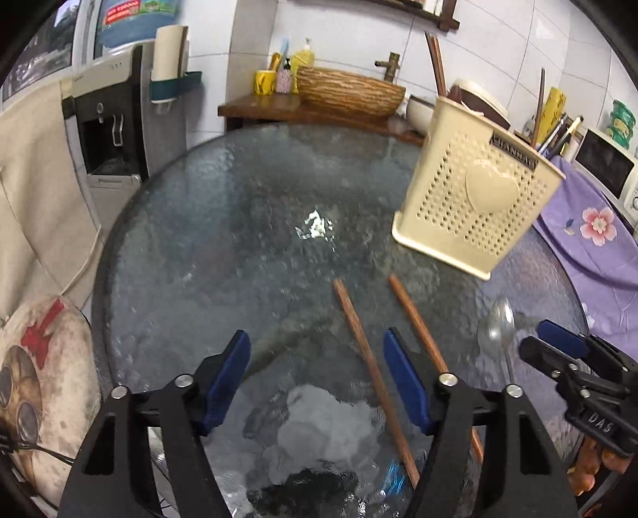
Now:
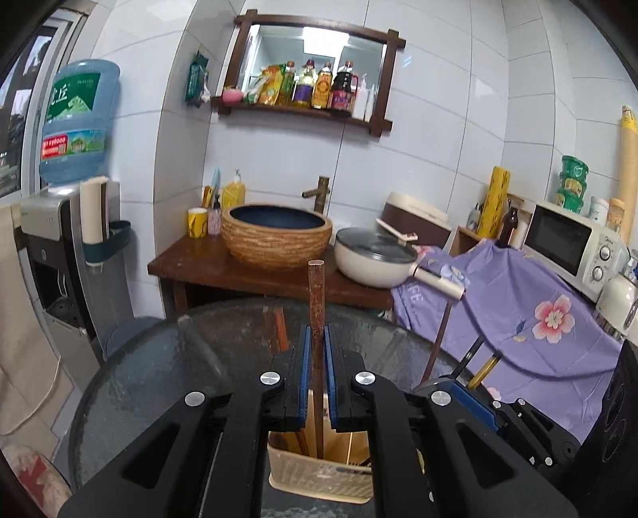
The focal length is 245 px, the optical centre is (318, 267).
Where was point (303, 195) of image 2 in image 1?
[376, 64]
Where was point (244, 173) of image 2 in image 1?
[313, 44]
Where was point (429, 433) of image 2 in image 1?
on the gripper
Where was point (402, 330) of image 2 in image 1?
hidden
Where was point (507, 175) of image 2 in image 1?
[563, 98]
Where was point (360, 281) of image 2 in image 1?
hidden
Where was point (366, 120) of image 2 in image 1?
[436, 14]
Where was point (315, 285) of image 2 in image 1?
moved
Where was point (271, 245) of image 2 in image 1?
[354, 87]
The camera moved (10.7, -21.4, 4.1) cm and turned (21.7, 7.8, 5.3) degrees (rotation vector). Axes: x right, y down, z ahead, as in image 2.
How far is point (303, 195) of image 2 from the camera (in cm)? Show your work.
Same point in image 1: (376, 64)
Lens distortion: too large to triangulate
Depth by eye ≈ 89.3 cm
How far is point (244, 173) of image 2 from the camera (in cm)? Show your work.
Same point in image 1: (313, 44)
Lens distortion: too large to triangulate
Depth by eye ≈ 98.3 cm
